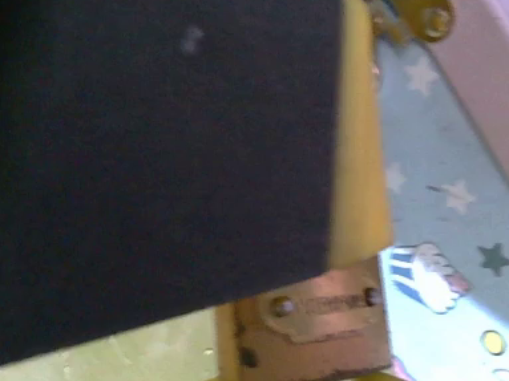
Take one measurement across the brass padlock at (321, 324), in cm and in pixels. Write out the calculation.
Real span ~ 2.5 cm
Edge pixels: (218, 344), (384, 313)
Apparent span = sqrt((384 - 218)**2 + (344 - 313)**2) = 169 px
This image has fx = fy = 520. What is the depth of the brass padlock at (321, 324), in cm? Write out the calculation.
Depth = focal length * real span / apparent span = 520 * 2.5 / 169 = 7.7 cm
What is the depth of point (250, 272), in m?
0.047
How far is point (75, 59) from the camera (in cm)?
4.0
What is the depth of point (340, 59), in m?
0.060
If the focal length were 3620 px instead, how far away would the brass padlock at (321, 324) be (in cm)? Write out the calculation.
Depth = focal length * real span / apparent span = 3620 * 2.5 / 169 = 53.6 cm
